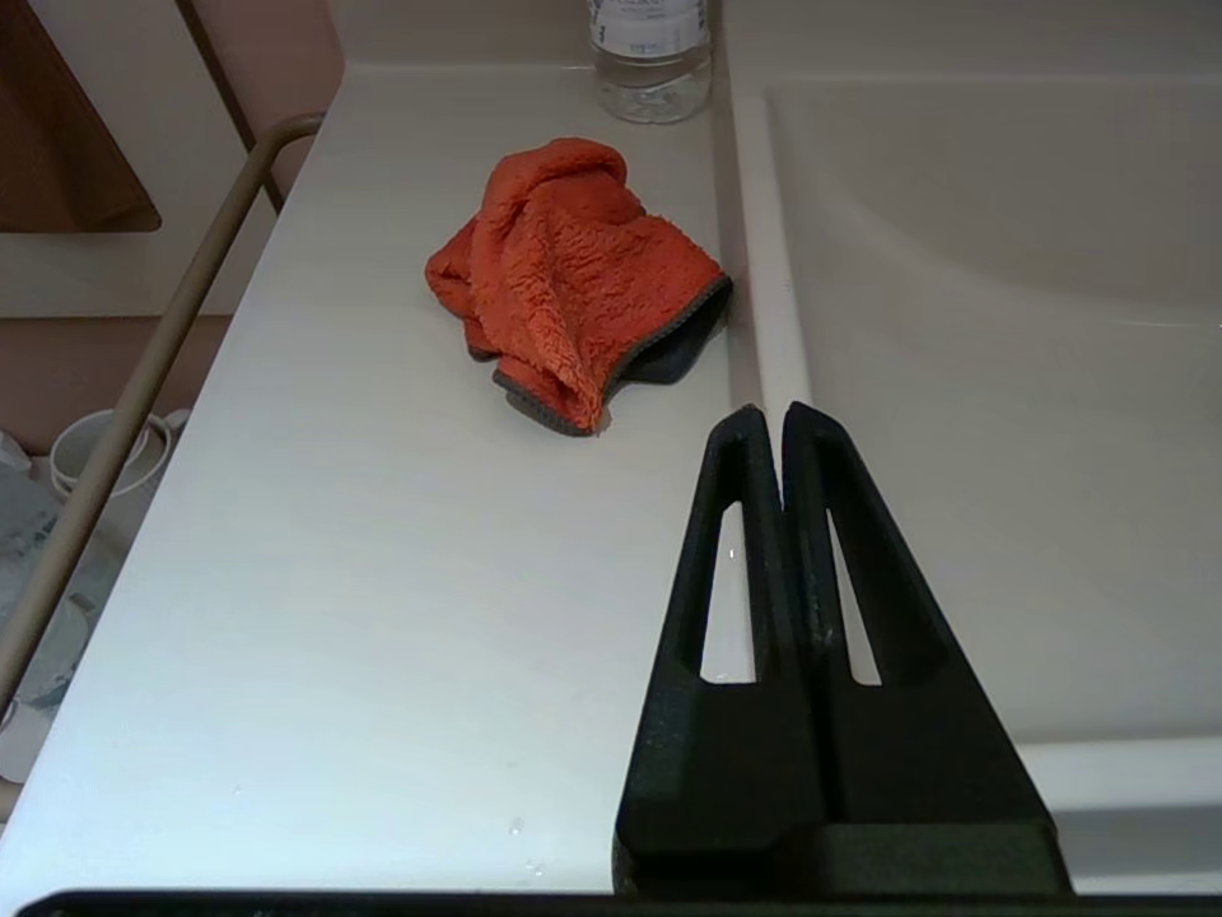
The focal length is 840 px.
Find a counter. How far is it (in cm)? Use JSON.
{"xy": [369, 599], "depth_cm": 28.5}
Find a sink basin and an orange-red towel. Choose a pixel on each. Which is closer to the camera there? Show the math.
Sink basin: pixel (1095, 536), depth ≈ 36.7 cm
Orange-red towel: pixel (574, 274), depth ≈ 32.0 cm
Depths: 32.0 < 36.7
Answer: orange-red towel
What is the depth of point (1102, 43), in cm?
42.0
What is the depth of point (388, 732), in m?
0.256
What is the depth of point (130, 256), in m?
0.634
